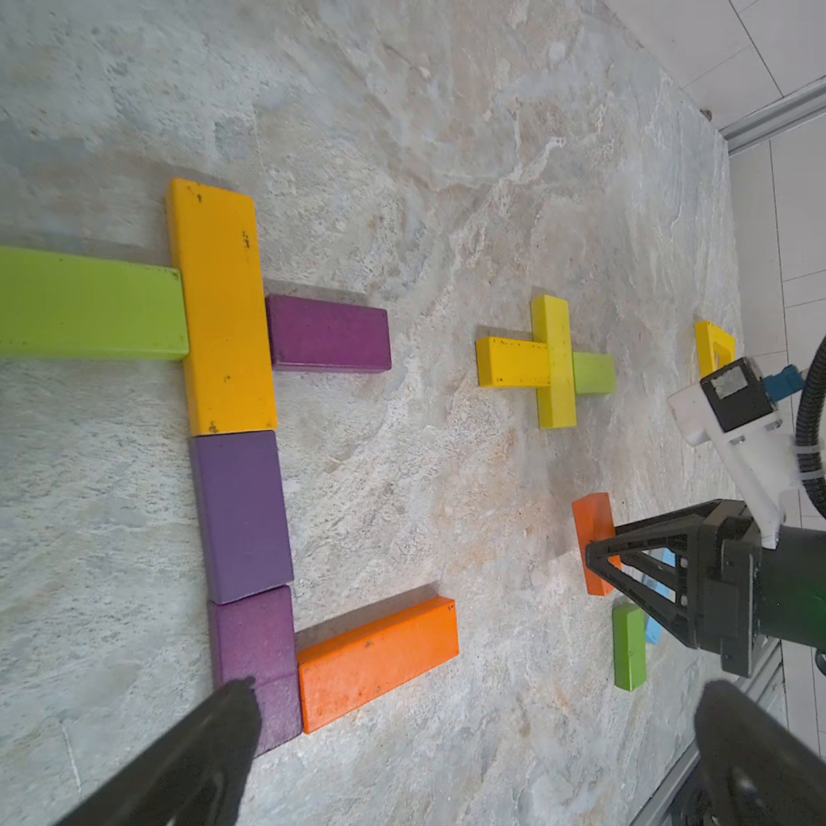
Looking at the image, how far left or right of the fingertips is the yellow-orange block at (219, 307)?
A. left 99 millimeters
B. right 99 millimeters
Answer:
A.
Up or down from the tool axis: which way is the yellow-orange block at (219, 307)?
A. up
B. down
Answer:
A.
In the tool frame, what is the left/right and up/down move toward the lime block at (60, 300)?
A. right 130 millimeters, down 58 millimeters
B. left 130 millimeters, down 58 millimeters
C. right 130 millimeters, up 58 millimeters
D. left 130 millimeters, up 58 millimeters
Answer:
D.
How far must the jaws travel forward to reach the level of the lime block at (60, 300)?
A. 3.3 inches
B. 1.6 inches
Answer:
A.
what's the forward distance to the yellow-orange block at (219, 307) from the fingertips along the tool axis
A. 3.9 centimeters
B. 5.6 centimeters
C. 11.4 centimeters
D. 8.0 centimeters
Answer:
C.
